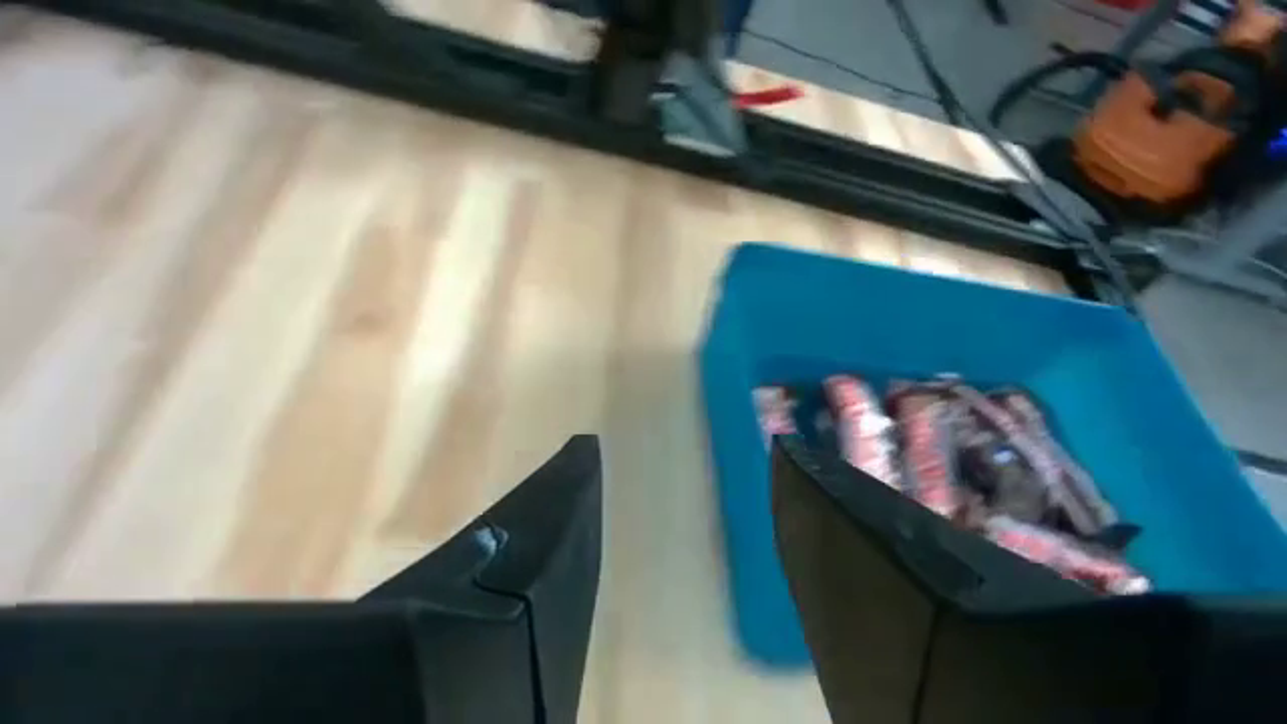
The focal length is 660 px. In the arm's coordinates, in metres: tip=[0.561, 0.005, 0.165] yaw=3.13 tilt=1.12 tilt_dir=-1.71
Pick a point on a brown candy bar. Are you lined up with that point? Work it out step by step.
Brown candy bar: at (865, 425)
Spot straight below the gripper: (553, 723)
Gap right in the picture ≈ 0.134 m
Gap up in the picture ≈ 0.130 m
Picture right, in the arm's axes = (cos(yaw), sin(yaw)) = (cos(3.13), sin(3.13)) = (-1.000, 0.012)
Picture up, in the arm's axes = (-sin(yaw), cos(yaw)) = (-0.012, -1.000)
Move = gap right × picture right + gap up × picture up = 0.134 × (-1.000, 0.012) + 0.130 × (-0.012, -1.000) = (-0.136, -0.128) m
Target = tip + move = (0.561, 0.005) + (-0.136, -0.128) = (0.425, -0.123) m
Length of the move = √((-0.136)² + (-0.128)²) = 0.187 m
Lined up (within 0.02 m)? 0.187 ≥ 0.02, so no
